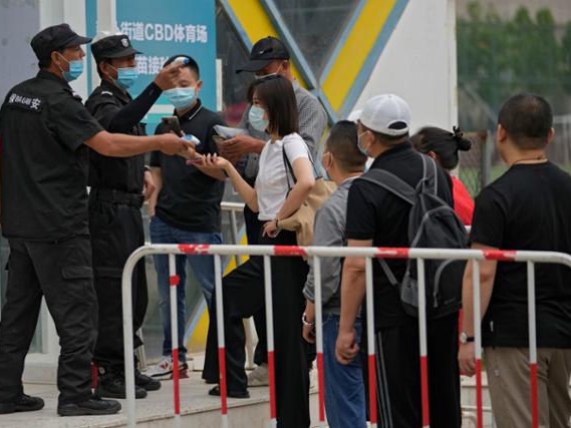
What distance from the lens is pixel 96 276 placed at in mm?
12055

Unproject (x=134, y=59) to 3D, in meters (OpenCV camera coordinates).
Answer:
(-0.88, -0.90, 12.83)

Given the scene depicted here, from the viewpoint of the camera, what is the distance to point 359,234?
911cm

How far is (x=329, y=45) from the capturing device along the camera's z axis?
713 inches

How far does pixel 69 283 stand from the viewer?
36.6 feet

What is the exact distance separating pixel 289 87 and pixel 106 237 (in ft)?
4.43

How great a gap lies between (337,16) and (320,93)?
3.31 ft

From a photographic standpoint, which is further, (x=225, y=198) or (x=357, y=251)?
(x=225, y=198)

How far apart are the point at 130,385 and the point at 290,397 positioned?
149 centimetres

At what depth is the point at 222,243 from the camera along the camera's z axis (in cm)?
1430

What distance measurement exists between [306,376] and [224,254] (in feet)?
6.45

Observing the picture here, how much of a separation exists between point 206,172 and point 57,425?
2559 mm

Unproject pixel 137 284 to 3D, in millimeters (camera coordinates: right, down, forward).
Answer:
(-825, 393, 12295)

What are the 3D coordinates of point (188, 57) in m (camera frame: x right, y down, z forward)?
(-0.58, -0.93, 13.01)

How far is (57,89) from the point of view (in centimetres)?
1107

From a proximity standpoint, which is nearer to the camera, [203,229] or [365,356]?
[365,356]

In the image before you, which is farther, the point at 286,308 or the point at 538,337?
the point at 286,308

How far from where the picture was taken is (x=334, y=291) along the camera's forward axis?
33.7 feet

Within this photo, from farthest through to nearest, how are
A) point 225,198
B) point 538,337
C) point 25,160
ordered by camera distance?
point 225,198 > point 25,160 > point 538,337

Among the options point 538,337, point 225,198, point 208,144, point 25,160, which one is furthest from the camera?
point 225,198

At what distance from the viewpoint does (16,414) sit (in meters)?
11.4

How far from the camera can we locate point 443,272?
29.4ft

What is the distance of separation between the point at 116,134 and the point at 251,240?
1.63 meters
